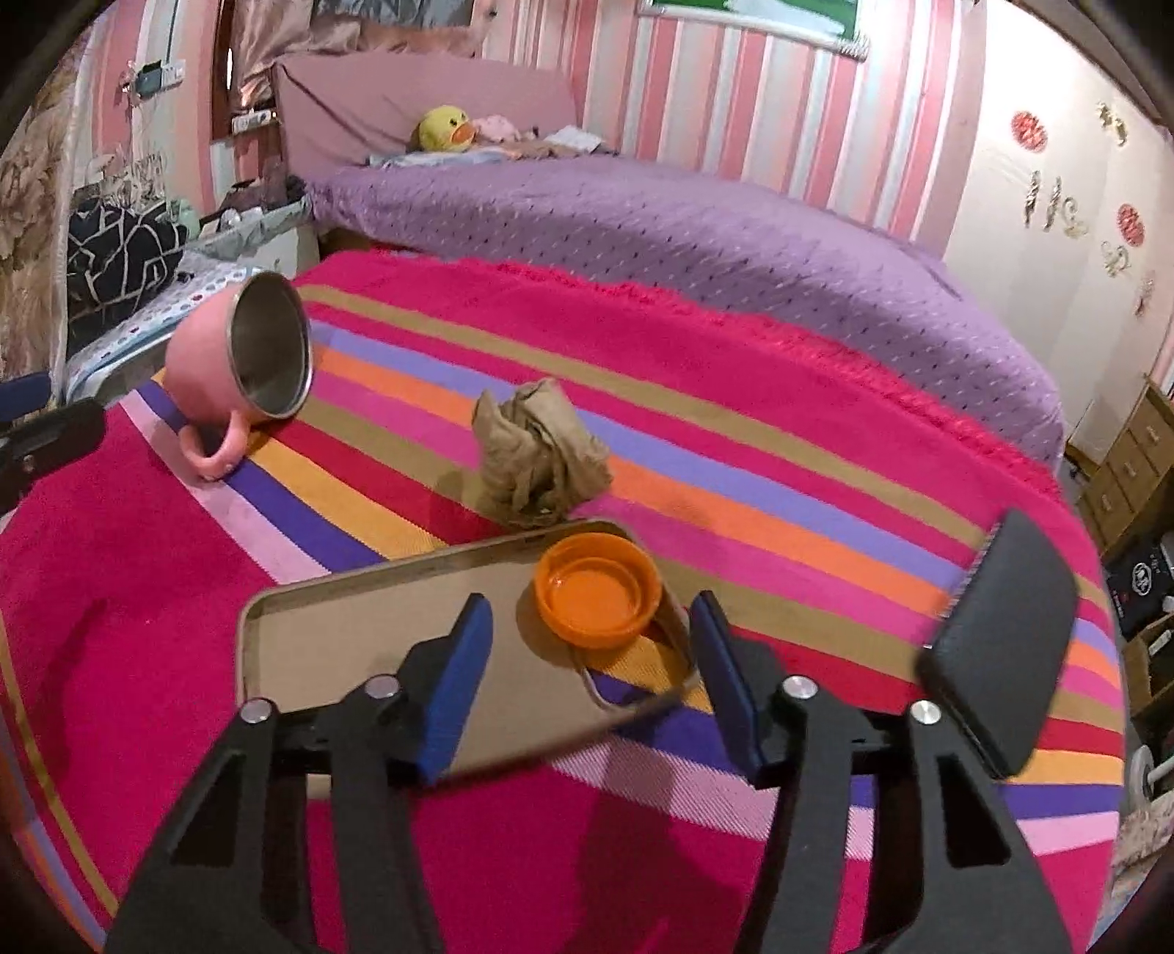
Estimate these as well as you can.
### What would you say the width of the round orange plastic cap is (centimeters)? No need to be exact. Digits only.
4

### The shallow beige tray or the purple blanket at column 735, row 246: which one is farther away from the camera?
purple blanket

